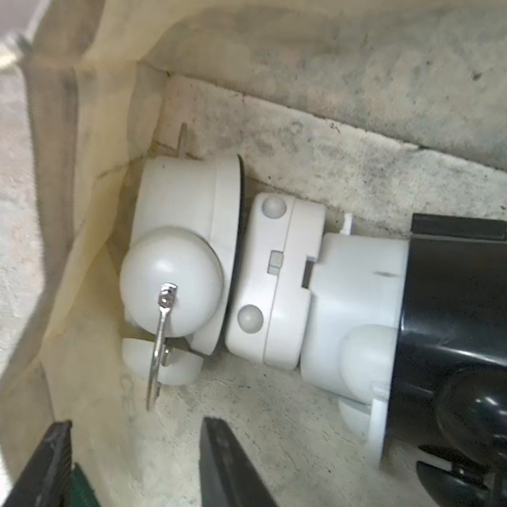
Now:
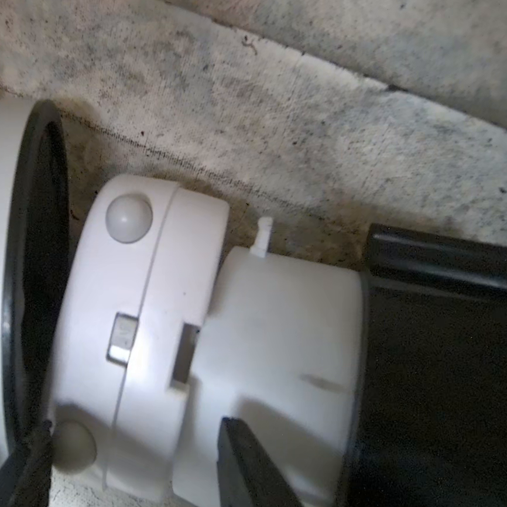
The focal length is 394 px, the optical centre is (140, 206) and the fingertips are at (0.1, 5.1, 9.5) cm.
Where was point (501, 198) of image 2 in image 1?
[503, 212]
